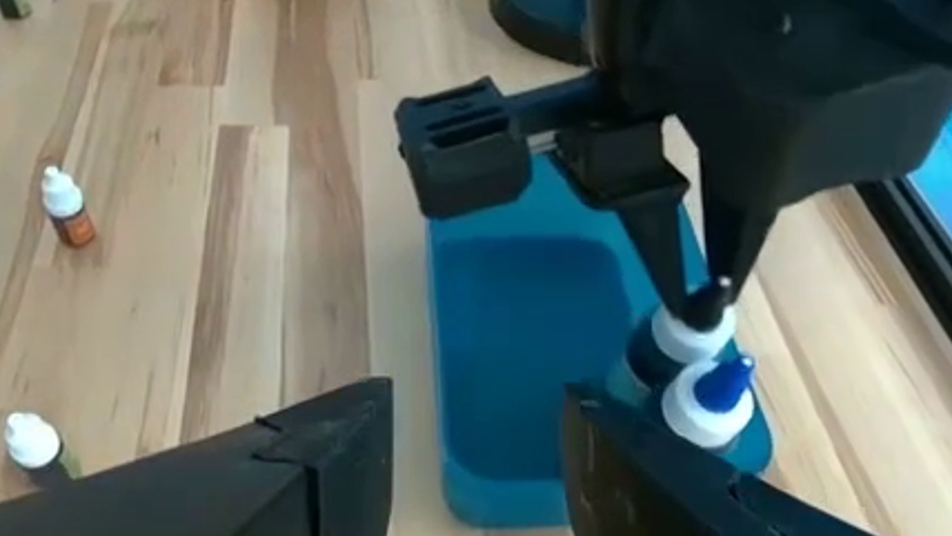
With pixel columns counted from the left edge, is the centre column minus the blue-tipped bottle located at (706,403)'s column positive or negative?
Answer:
negative
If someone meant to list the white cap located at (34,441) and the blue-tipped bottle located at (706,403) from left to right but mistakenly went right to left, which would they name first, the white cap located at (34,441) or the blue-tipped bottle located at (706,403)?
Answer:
the blue-tipped bottle
